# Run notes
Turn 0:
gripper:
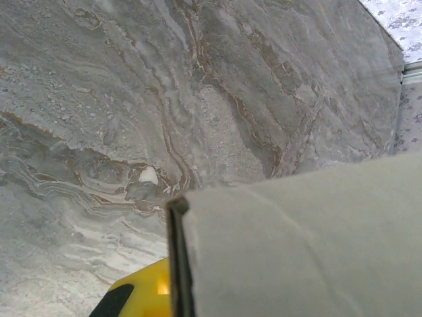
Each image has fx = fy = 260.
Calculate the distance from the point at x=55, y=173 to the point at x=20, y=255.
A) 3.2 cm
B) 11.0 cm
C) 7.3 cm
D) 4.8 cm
C
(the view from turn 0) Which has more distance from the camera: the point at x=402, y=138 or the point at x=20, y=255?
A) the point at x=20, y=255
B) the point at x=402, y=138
B
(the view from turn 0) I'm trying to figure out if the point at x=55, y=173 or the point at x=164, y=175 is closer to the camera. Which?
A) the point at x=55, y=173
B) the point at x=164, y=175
A
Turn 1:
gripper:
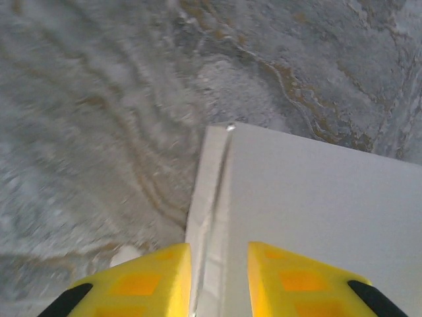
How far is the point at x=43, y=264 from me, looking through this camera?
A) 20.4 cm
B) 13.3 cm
B
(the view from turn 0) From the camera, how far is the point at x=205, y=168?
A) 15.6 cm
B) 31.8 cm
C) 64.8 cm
B
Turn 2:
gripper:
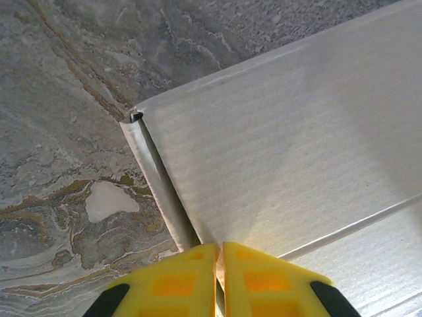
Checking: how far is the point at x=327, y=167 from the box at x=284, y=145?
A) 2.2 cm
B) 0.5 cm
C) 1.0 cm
A
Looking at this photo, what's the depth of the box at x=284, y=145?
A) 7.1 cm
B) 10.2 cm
B
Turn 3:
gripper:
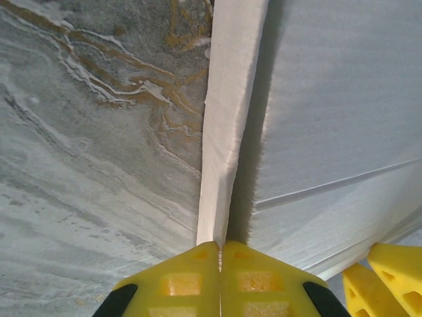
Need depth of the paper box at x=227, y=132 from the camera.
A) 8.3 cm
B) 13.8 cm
A
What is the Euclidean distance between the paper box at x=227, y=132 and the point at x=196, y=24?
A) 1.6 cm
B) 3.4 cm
B
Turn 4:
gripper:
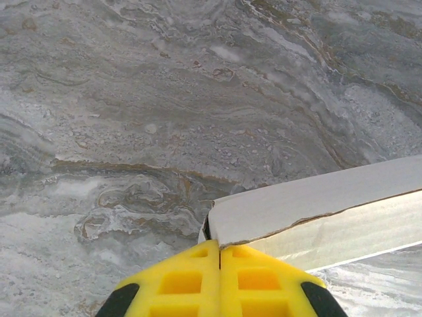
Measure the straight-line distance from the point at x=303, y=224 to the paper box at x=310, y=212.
0.6 cm
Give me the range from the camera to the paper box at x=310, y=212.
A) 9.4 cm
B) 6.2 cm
A
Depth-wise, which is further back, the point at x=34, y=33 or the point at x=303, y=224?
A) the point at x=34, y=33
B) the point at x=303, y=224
A
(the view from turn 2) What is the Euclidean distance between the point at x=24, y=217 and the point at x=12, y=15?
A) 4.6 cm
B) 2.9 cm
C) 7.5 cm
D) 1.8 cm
C
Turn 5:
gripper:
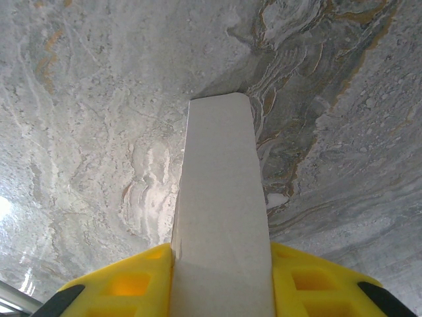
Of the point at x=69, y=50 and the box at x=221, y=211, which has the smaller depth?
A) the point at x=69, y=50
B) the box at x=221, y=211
B
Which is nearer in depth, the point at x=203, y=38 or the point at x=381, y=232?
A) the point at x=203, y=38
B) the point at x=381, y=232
A
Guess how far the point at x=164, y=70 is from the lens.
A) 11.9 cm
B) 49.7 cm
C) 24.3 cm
A
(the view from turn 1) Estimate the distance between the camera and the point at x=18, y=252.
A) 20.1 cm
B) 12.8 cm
B
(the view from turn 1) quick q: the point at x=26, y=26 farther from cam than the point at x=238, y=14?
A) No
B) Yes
A
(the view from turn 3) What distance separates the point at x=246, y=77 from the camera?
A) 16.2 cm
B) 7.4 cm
B
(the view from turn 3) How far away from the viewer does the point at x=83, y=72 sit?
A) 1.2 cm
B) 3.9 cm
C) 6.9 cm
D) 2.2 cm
C
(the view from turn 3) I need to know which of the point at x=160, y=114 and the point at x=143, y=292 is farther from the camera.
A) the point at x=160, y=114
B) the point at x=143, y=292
A
